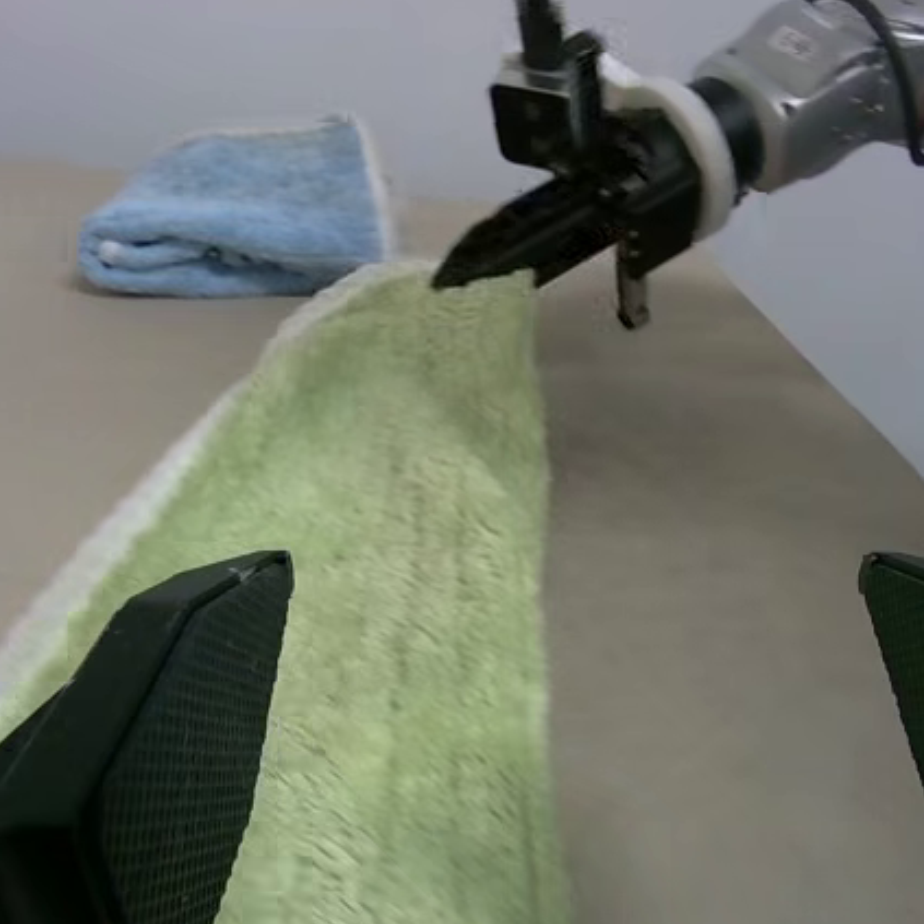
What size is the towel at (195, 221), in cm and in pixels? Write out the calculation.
Actual span ≈ 13.4 cm
Edge pixels: (80, 235), (386, 198)
Apparent span = √((386 - 80)² + (235 - 198)²) = 308 px
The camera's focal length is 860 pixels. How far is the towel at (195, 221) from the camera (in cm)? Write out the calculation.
Distance = focal length × actual span / apparent span = 860 × 13.4 / 308 = 37.4 cm
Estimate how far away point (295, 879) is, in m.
0.138
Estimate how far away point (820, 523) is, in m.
0.255
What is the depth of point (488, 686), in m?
0.181
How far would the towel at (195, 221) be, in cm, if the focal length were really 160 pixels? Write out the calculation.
Distance = focal length × actual span / apparent span = 160 × 13.4 / 308 = 7.0 cm
